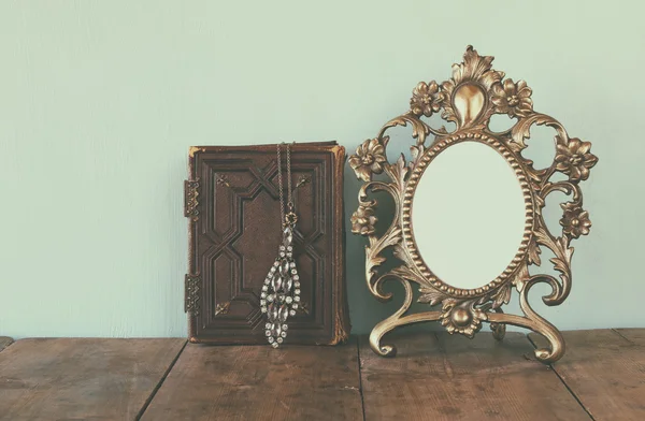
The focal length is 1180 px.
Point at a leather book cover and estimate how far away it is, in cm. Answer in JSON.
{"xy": [257, 238], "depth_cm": 92.9}
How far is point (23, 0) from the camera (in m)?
0.95
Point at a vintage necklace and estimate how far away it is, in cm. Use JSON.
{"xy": [282, 267], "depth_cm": 91.1}
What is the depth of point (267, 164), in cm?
92.7
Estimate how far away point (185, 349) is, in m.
0.93
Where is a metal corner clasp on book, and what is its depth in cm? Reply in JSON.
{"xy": [191, 199], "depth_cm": 92.9}
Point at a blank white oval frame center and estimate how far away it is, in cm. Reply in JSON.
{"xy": [468, 215], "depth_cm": 90.1}
